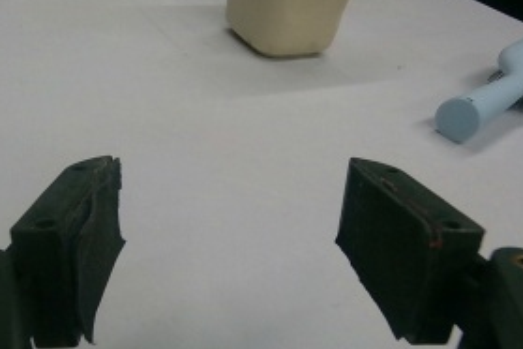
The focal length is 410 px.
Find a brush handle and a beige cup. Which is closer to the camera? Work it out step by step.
Brush handle: at (465, 113), depth ≈ 27.6 cm
Beige cup: at (283, 19), depth ≈ 31.5 cm
Comparison: 27.6 < 31.5
Closer: brush handle
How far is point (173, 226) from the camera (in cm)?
18.9
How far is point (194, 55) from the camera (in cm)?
32.7
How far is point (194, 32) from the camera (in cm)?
36.1
